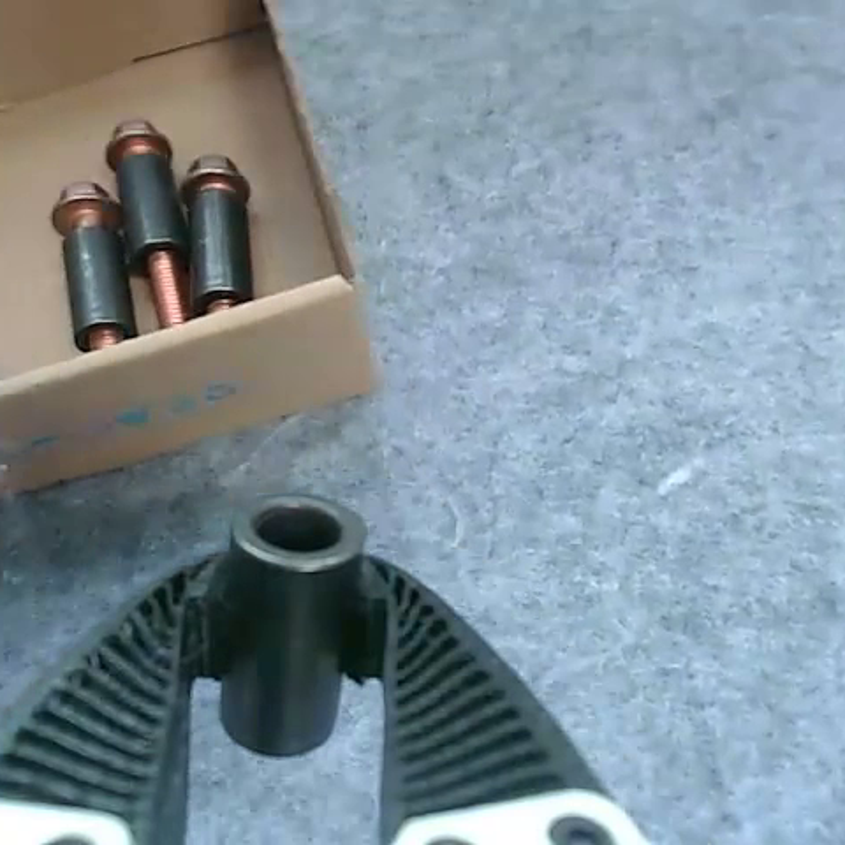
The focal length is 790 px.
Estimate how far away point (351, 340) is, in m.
0.191
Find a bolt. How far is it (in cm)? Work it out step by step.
Position in the image: (139, 154)
Opposite edges: (126, 228), (183, 216)
Size in the image = √((183 - 126)² + (228 - 216)²) = 58 px
Actual size ≈ 1.7 cm
Distance from the camera = focal length · actual size / size in the image = 790 · 1.7 / 58 = 23.2 cm
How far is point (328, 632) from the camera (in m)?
0.111
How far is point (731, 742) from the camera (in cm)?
17.2
